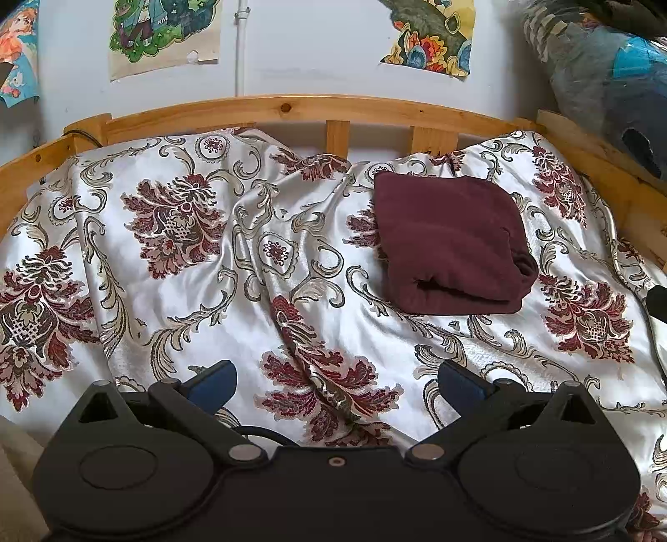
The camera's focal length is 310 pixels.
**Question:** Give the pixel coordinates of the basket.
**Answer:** This photo doesn't show any basket.

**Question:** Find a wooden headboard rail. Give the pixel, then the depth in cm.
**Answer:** (292, 106), 52.9cm

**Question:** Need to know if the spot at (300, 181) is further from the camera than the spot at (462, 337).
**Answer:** yes

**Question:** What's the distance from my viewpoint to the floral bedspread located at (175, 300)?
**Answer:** 30.5cm

